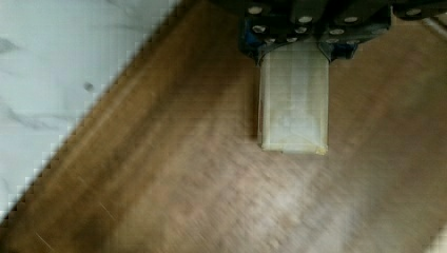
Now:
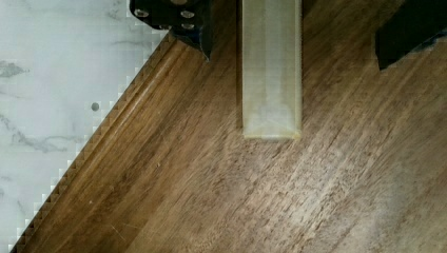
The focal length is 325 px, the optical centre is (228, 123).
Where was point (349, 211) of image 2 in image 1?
[331, 198]
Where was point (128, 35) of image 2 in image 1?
[122, 18]
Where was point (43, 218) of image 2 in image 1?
[34, 193]
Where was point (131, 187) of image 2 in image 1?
[122, 165]
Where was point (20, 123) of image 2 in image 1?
[11, 100]
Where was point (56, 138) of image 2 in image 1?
[47, 116]
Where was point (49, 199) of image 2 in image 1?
[40, 174]
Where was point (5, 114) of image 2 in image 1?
out of view
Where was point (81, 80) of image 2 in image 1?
[76, 59]
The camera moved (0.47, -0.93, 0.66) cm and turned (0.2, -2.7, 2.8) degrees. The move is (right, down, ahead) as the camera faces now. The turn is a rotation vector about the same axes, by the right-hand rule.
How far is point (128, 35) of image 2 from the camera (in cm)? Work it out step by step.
Same point in image 1: (122, 18)
Lens distortion: small
Corrected for the turn = (122, 18) rotated by (-0.2, 2.7, -2.8) degrees = (134, 26)
Shift in y = 26 - 35 = -9 px, too small to triangulate
Depth: about 23.8 cm
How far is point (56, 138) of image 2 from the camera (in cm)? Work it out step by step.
Same point in image 1: (47, 116)
Lens distortion: small
Corrected for the turn = (47, 116) rotated by (-0.2, 2.7, -2.8) degrees = (66, 126)
Shift in y = 126 - 138 = -12 px
Pixels from centre = 126 - 123 = 3 px
Depth = (focal length * move down - pixels from centre * move ahead) / shift = (325 * (-0.93) - 3 * 0.66) / (-12) = (-302.25 - 1.98) / (-12) = -304.23 / (-12) = 25.4 cm
